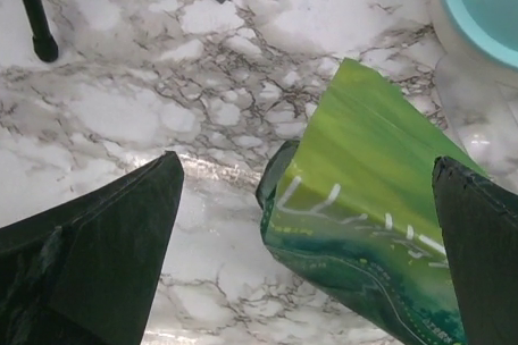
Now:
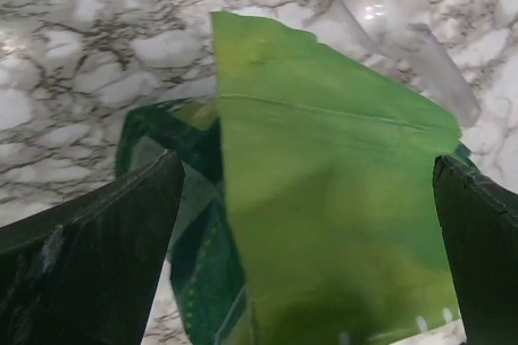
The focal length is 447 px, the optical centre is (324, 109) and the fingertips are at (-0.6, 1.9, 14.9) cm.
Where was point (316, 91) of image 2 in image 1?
[386, 112]
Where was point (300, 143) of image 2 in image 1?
[362, 123]
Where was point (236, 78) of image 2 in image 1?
[343, 82]
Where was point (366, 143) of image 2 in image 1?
[404, 146]
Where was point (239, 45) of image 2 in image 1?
[351, 72]
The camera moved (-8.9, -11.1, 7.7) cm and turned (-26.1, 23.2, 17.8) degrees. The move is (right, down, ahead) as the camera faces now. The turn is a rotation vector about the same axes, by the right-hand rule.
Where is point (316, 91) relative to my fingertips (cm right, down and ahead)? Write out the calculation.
Match in image 1: (386, 112)
Lens distortion: small
Corrected for the turn = (386, 112) rotated by (26.1, -23.2, -17.8) degrees = (159, -101)
Shift in y = -101 - 91 = -192 px
Pixels from centre = -101 - 109 = -210 px
Depth = (focal length * move down - pixels from centre * move ahead) / shift = (447 * (-11.1) - (-210) * 7.7) / (-192) = (-4961.7 - (-1617)) / (-192) = -3344.7 / (-192) = 17.4 cm
Right of the camera = (x - centre x) * depth / focal length = (316 - 324) * 17.4 / 447 = -0.3 cm
Down from the camera = (y - centre y) * depth / focal length = (91 - 109) * 17.4 / 447 = -0.7 cm
From the fingertips = (right, down, depth) - fingertips = (-0.3, -0.7, 17.4) - (-0.6, 1.9, 14.9) = (0.3, -2.6, 2.5) cm
Between the fingers? no
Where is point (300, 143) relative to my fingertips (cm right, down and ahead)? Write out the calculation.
Match in image 1: (362, 123)
Lens distortion: small
Corrected for the turn = (362, 123) rotated by (26.1, -23.2, -17.8) degrees = (137, -80)
Shift in y = -80 - 143 = -223 px
Pixels from centre = -80 - 109 = -189 px
Depth = (focal length * move down - pixels from centre * move ahead) / shift = (447 * (-11.1) - (-189) * 7.7) / (-223) = (-4961.7 - (-1455.3)) / (-223) = -3506.4 / (-223) = 15.7 cm
Right of the camera = (x - centre x) * depth / focal length = (300 - 324) * 15.7 / 447 = -0.8 cm
Down from the camera = (y - centre y) * depth / focal length = (143 - 109) * 15.7 / 447 = 1.2 cm
From the fingertips = (right, down, depth) - fingertips = (-0.8, 1.2, 15.7) - (-0.6, 1.9, 14.9) = (-0.2, -0.7, 0.8) cm
Between the fingers? maybe
